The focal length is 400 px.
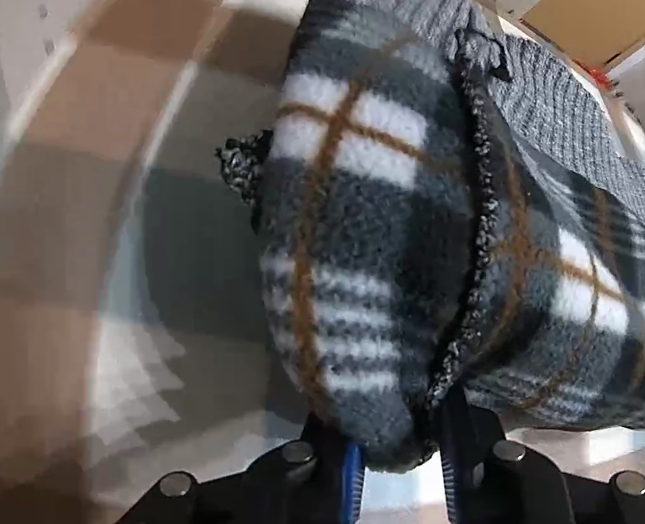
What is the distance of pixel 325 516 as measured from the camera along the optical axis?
6.8 centimetres

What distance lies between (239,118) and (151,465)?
0.496 feet

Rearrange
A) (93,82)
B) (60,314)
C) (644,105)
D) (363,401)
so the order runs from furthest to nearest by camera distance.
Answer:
(644,105) > (93,82) > (60,314) > (363,401)

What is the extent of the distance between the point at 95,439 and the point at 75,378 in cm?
2.1

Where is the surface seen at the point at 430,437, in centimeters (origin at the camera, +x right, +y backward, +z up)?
(2.7, -9.6, -4.6)

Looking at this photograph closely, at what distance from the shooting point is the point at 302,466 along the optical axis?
0.078m

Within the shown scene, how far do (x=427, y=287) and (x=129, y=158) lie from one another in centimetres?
13.2

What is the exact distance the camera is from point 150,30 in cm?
18.2

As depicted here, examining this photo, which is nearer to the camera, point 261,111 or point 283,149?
point 283,149

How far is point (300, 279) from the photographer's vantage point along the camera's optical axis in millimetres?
91

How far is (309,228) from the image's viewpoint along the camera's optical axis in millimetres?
92

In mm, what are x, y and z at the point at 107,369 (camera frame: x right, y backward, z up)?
(-76, -124, -36)

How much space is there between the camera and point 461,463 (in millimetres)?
75

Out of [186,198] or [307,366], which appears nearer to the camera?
[307,366]

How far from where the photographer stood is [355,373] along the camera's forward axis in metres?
0.091

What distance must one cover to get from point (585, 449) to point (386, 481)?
0.482 feet

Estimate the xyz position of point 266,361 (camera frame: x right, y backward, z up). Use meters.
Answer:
(-0.021, -0.148, -0.036)

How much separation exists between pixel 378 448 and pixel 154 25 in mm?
227

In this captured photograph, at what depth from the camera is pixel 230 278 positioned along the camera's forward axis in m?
0.155

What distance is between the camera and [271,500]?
0.218 feet

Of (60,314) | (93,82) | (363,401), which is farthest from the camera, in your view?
(93,82)

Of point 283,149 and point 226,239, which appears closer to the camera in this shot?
point 283,149

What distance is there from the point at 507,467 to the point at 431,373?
3.5 cm
